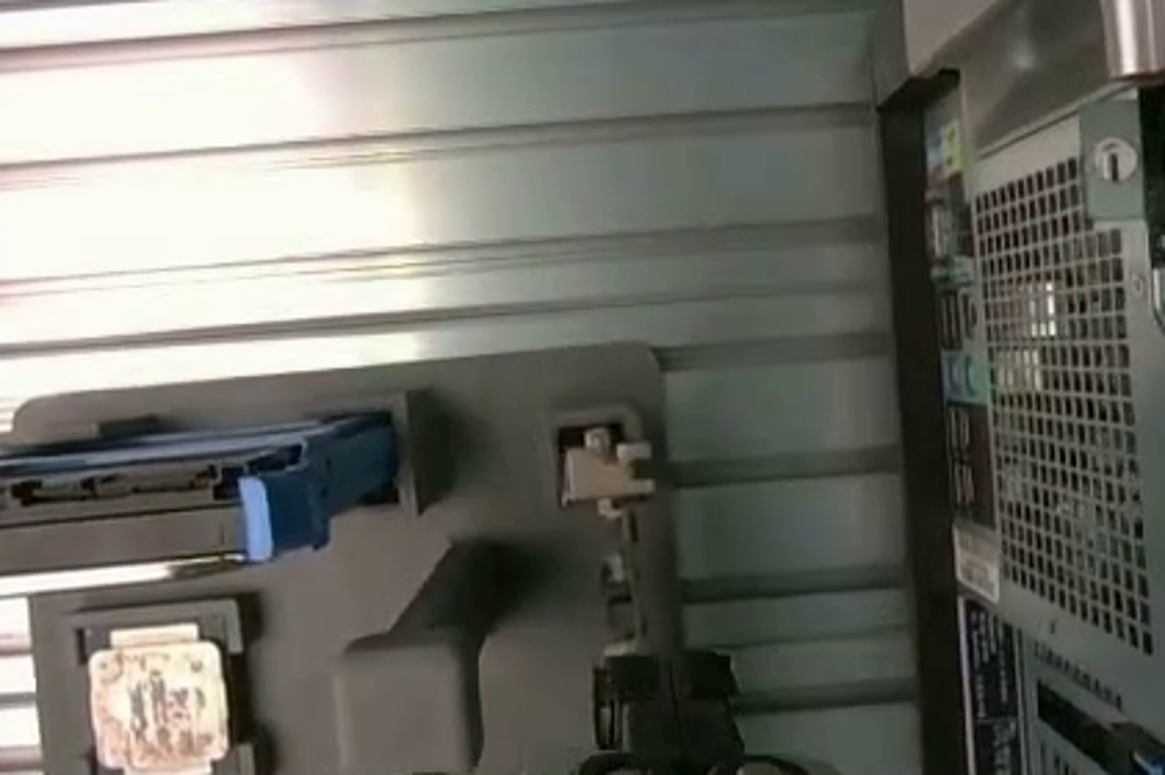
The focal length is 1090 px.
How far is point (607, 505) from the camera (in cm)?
28.6
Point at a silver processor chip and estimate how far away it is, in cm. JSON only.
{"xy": [159, 698], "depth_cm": 34.5}
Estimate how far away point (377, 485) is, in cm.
31.4
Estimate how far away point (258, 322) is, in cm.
36.9
